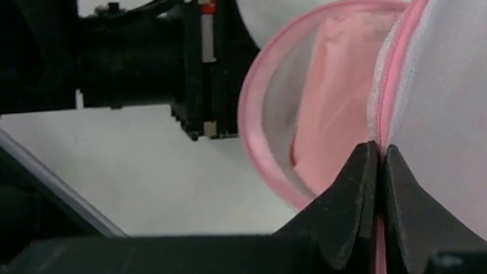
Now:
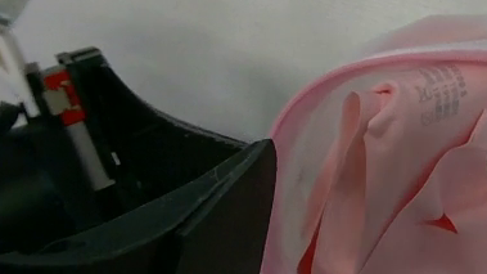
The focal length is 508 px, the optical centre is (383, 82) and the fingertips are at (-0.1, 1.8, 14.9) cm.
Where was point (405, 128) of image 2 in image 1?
[350, 40]
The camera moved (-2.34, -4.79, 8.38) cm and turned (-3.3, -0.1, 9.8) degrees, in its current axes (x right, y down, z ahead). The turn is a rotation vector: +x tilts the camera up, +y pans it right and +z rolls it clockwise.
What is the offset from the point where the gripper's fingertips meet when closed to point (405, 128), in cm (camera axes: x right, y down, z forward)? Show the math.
In image 1: (350, 40)
Lens distortion: small
Corrected for the turn = (350, 40) rotated by (3.3, 0.1, -9.8) degrees = (341, 17)
Shift in y = 17 - 128 = -111 px
Pixels from centre = 17 - 82 = -65 px
Depth = (focal length × move down - pixels from centre × move ahead) / shift = (508 × (-4.79) - (-65) × 8.38) / (-111) = (-2433.32 - (-544.7)) / (-111) = -1888.62 / (-111) = 17.0 cm
Right of the camera = (x - centre x) × depth / focal length = (405 - 383) × 17.0 / 508 = 0.7 cm
Down from the camera = (y - centre y) × depth / focal length = (128 - 82) × 17.0 / 508 = 1.5 cm
From the fingertips = (right, down, depth) - fingertips = (0.7, 1.5, 17.0) - (-0.1, 1.8, 14.9) = (0.8, -0.3, 2.1) cm
Between the fingers? maybe
